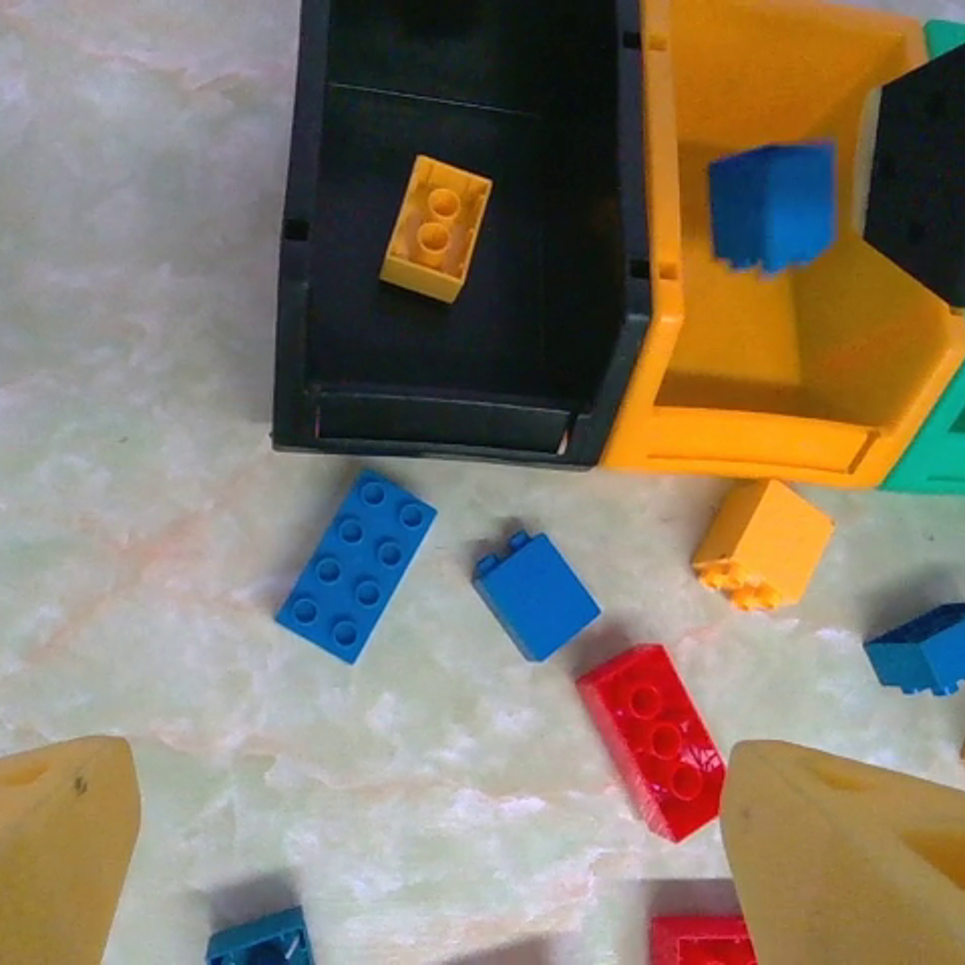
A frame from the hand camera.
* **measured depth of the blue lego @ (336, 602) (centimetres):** 27.9
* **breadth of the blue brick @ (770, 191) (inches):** 1.7
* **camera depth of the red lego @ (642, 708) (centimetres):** 29.2
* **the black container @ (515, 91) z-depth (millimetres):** 341
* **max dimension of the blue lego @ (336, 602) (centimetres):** 6.3
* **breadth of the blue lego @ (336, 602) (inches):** 1.2
